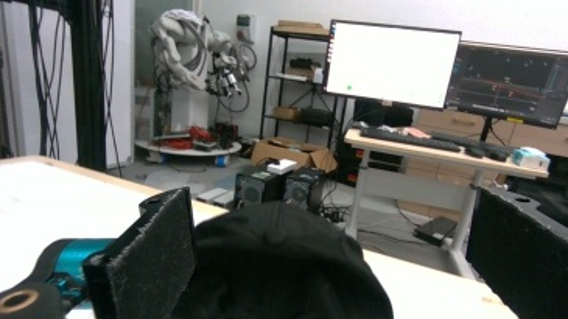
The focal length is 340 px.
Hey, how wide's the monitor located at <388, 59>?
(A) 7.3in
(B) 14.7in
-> B
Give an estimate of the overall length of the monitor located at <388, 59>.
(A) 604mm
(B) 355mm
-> A
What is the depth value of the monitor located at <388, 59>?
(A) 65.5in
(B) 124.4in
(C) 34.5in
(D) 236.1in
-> A
